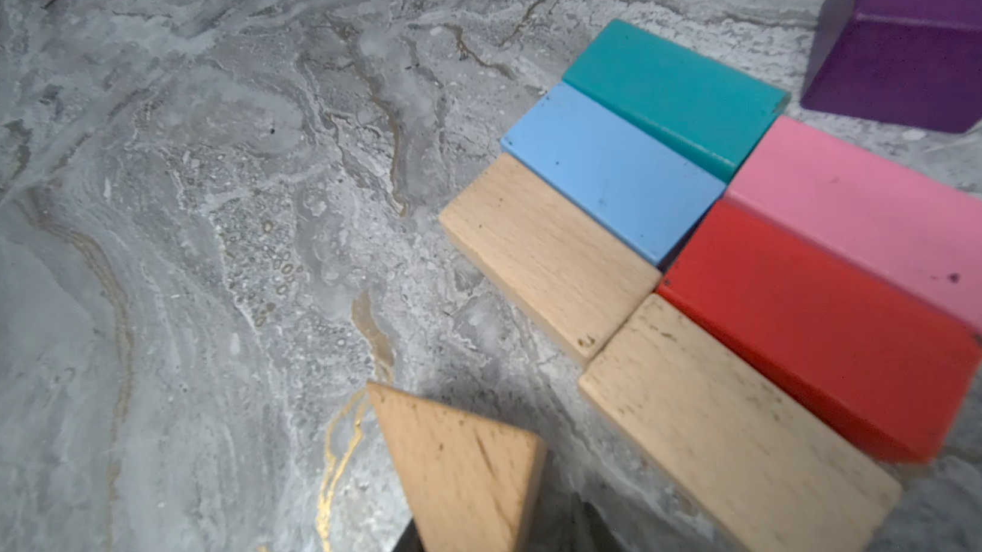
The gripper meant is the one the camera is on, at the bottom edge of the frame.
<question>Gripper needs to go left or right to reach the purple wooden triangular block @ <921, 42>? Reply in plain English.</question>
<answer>I'd say right.</answer>
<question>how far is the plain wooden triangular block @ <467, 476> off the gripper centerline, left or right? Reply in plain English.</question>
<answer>0.009 metres to the left.</answer>
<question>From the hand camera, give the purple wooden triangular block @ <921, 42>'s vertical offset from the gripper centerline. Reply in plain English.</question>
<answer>0.097 metres up in the tool frame.</answer>
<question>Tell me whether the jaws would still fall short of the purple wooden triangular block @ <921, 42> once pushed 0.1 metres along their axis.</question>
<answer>no</answer>
